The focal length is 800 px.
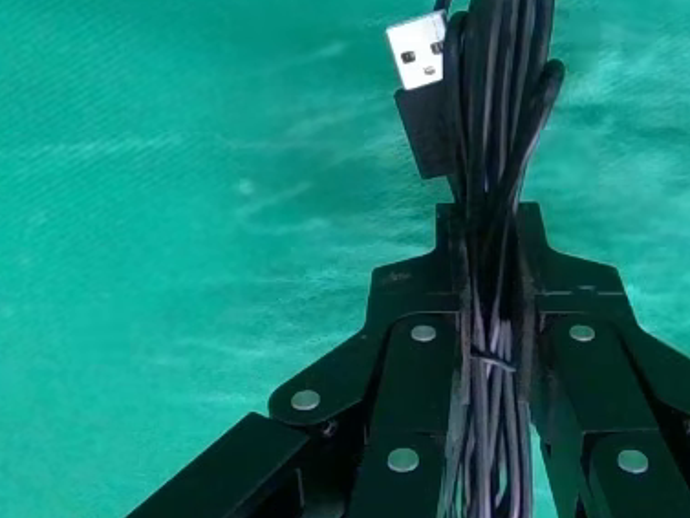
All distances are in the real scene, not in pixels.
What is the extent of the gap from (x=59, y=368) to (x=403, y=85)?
107mm

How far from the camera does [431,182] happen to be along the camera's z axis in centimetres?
18.5

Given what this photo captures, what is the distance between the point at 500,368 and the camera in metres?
0.15

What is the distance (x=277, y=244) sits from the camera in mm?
190

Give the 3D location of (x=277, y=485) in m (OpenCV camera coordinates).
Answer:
(-0.007, 0.025, 0.092)

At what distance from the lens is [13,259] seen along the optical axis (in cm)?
19.2

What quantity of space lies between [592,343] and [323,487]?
0.04m

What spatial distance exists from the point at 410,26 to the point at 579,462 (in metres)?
0.11

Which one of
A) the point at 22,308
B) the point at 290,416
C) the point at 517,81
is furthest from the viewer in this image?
the point at 22,308

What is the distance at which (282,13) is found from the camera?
17.5 cm

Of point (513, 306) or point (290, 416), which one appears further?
point (513, 306)

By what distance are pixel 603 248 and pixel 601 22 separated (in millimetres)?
53

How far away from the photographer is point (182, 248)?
0.625 feet

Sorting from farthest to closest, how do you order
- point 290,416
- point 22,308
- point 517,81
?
point 22,308, point 517,81, point 290,416

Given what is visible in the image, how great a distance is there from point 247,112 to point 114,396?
0.08m

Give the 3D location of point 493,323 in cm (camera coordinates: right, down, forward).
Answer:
(2.7, 1.2, 14.4)

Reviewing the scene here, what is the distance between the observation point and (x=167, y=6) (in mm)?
175

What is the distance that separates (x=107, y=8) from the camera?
0.576 feet

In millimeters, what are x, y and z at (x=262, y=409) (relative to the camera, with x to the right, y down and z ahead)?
(-19, 37, 201)

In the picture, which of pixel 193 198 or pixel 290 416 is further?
pixel 193 198

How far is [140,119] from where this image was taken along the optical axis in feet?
0.60

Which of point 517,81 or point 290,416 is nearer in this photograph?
point 290,416
